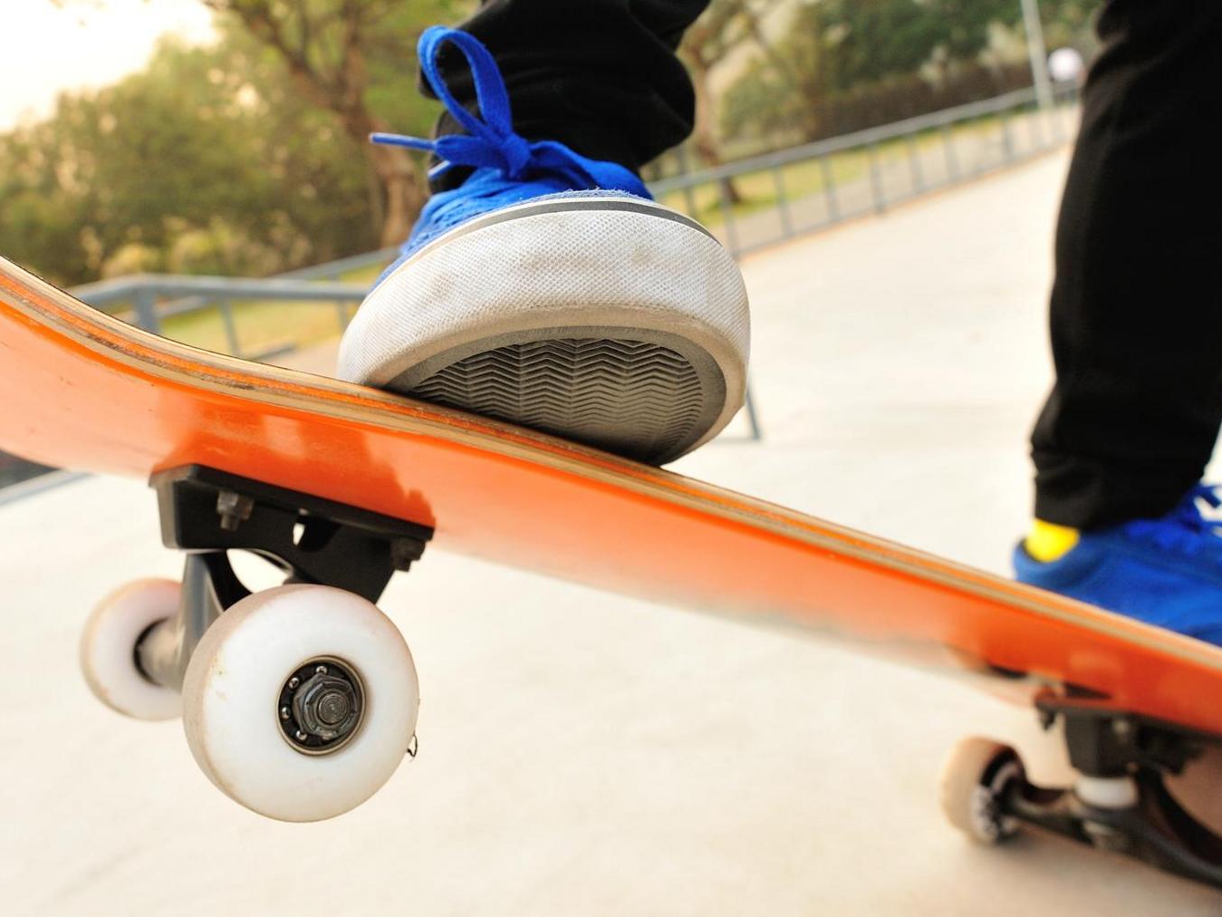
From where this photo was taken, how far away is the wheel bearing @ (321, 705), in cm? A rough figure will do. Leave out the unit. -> 39
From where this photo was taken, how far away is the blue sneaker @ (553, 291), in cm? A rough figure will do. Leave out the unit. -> 39
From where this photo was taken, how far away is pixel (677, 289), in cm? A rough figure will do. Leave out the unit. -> 41
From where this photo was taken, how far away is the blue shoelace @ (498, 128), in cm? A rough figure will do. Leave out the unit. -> 46
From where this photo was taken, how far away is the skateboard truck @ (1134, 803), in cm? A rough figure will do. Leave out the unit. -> 57
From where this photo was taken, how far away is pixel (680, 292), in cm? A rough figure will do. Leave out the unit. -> 41
